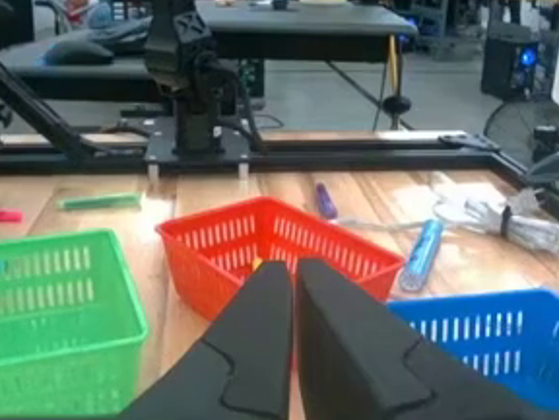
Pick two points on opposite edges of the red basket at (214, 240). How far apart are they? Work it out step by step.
Physical size: about 14.8 cm
Opposite edges: (169, 265), (374, 243)
Size in pixels = sqrt((374 - 169)^2 + (265 - 243)^2) = 206 px
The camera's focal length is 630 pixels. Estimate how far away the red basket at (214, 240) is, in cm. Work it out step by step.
Depth = focal length * physical size / size in pixels = 630 * 14.8 / 206 = 45.3 cm
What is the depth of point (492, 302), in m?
0.376
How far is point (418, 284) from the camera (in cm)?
49.5
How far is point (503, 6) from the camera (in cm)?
529.9
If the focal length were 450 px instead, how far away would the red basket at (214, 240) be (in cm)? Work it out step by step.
Depth = focal length * physical size / size in pixels = 450 * 14.8 / 206 = 32.3 cm
